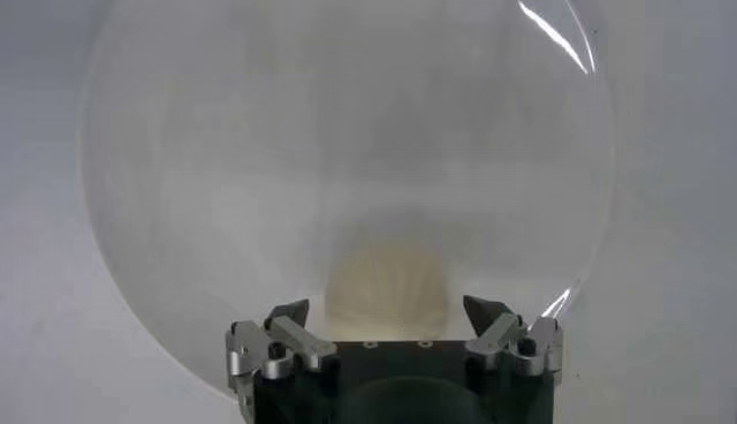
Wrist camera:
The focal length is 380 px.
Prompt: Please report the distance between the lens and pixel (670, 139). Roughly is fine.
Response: ~27 centimetres

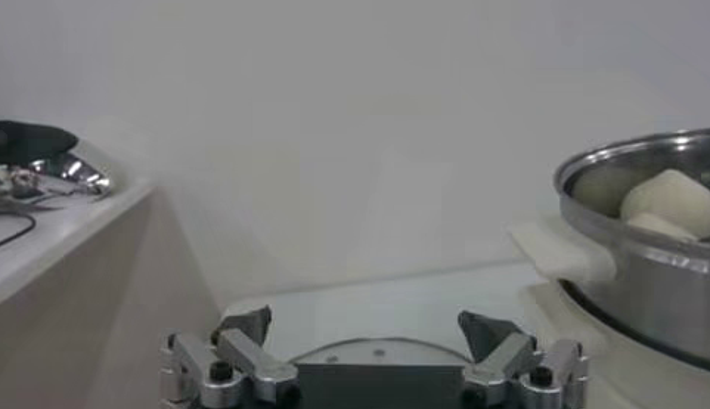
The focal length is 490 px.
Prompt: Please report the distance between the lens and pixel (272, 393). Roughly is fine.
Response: ~15 centimetres

